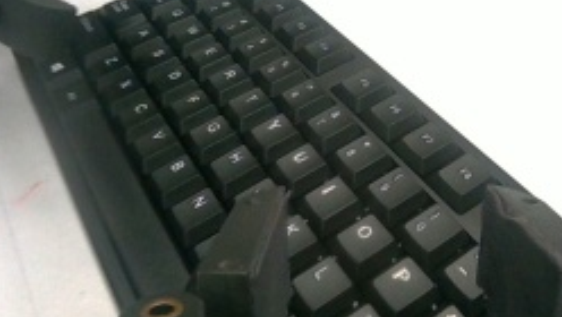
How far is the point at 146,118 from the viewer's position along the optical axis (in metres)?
0.20

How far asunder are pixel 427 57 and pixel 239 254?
0.18 metres

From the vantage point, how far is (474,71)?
0.22 m

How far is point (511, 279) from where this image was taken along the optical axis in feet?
0.26

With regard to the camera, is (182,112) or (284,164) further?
(182,112)

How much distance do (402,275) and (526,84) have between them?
12.4 centimetres

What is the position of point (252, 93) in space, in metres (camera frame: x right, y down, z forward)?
(-0.010, -0.025, 0.198)

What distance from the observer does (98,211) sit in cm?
18.0

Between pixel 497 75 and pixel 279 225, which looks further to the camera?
pixel 497 75

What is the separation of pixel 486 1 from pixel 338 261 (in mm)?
178

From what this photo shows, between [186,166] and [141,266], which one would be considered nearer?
[141,266]

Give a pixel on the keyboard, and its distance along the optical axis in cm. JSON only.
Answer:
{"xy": [236, 121], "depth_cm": 19.4}

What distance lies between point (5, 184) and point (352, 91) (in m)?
0.15

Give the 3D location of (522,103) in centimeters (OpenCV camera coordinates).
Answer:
(10.4, -2.4, 20.4)

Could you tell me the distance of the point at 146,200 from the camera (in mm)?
175

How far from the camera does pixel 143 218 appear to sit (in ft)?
0.56

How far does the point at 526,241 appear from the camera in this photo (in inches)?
2.89

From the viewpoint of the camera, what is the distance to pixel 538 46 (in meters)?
0.23
